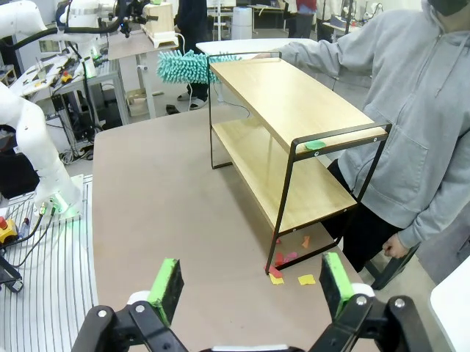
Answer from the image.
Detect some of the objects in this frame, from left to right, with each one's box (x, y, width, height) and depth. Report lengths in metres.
wooden two-tier shelf: [209, 58, 182, 216]; 0.411 m
white cylindrical bin: [231, 7, 22, 33]; 4.090 m
orange paper piece: [269, 265, 14, 14]; 0.582 m
orange paper piece: [275, 253, 9, 12]; 0.612 m
yellow paper piece: [298, 274, 18, 11]; 0.565 m
green paper piece: [305, 140, 21, 10]; 0.353 m

